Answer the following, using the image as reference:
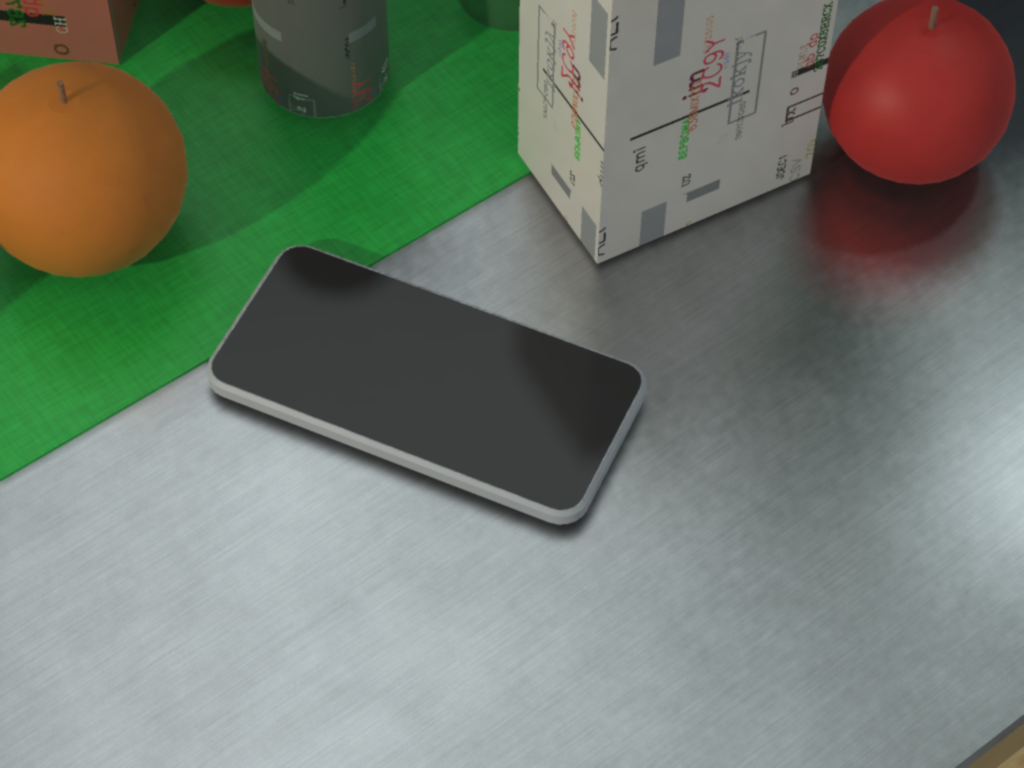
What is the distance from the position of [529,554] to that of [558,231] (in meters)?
0.149

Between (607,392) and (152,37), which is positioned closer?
(607,392)

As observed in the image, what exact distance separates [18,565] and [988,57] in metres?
0.408

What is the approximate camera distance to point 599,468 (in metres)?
0.869

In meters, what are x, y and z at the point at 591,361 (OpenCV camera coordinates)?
(0.030, -0.008, 0.897)

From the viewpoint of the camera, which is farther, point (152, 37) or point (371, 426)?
point (152, 37)

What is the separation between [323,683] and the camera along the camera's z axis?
82.8 cm

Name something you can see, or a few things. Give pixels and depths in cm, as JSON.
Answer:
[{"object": "phone", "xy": [429, 383], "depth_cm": 89.0}]

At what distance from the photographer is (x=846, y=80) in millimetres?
924

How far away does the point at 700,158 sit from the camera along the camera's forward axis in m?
0.914

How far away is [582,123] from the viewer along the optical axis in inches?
34.97

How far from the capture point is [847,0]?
102.0 cm

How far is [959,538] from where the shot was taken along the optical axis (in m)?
0.864

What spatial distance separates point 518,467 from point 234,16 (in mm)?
261

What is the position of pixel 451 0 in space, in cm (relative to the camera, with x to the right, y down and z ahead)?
(-2.6, -16.2, 101.7)

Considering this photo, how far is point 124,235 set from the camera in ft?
2.913

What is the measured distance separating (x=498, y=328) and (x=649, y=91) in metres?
0.108

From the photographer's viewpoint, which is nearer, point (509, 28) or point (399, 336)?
point (399, 336)
